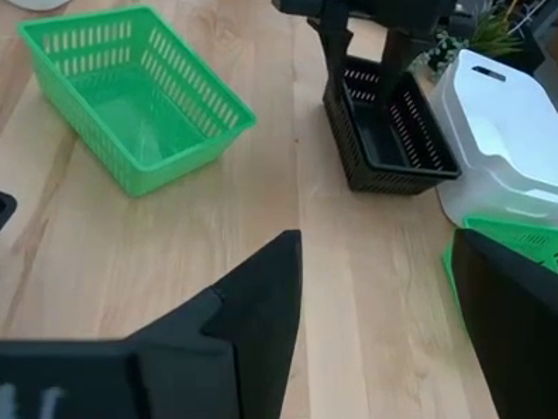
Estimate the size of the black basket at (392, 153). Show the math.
True span ≈ 15.9 cm
Edges: (356, 58), (411, 194)
Span in pixels = √((411 - 356)² + (194 - 58)²) = 147 px
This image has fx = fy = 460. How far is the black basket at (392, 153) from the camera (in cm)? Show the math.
Depth = focal length · true span / span in pixels = 460 · 15.9 / 147 = 49.8 cm
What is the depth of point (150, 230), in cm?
32.5
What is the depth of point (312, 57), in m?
0.55
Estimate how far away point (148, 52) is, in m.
0.40
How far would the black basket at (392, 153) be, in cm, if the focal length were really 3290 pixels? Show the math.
Depth = focal length · true span / span in pixels = 3290 · 15.9 / 147 = 355.9 cm
